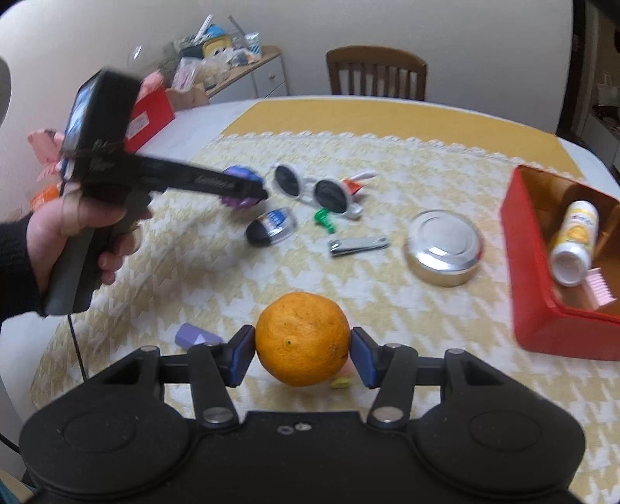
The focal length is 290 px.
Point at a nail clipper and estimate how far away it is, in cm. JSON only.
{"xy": [357, 245], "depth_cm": 26.5}
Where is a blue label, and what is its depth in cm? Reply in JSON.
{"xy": [271, 229], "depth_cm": 28.6}
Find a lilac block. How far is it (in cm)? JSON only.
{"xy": [196, 335], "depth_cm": 22.0}
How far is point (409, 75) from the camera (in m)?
0.83
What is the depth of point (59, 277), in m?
0.16
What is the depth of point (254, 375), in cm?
20.8
